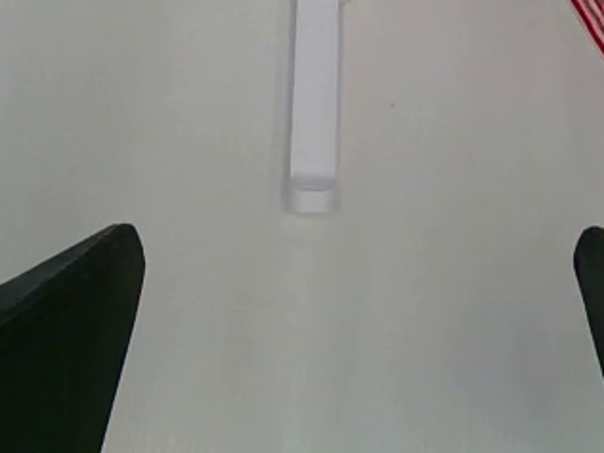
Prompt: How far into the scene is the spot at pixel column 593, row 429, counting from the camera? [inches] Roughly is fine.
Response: Somewhere near 17 inches.

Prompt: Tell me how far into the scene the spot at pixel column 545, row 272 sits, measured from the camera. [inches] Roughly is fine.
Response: The camera is 18 inches from the spot at pixel column 545, row 272.

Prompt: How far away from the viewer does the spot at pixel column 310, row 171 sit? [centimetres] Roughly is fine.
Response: Looks like 46 centimetres.

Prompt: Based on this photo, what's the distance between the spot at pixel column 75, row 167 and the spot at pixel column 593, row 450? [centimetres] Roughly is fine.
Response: About 36 centimetres.

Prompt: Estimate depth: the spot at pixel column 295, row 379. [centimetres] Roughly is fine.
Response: 45 centimetres from the camera.

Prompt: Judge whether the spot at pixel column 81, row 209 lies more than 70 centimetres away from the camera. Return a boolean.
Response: false

